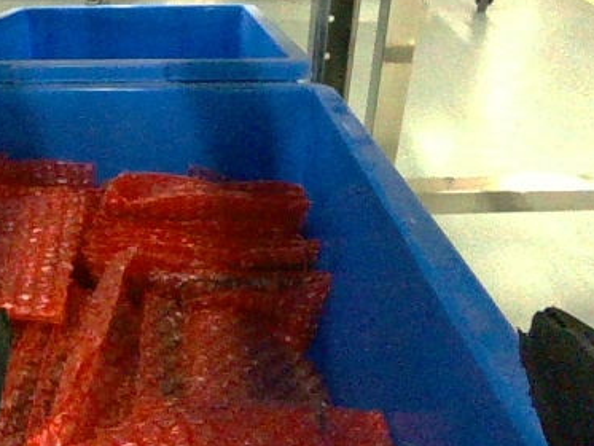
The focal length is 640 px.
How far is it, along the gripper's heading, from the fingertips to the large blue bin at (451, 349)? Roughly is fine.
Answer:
7 centimeters.
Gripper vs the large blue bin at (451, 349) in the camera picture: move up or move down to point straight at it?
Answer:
Down.
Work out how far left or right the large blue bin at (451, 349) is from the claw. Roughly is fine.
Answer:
Right 7 centimeters.
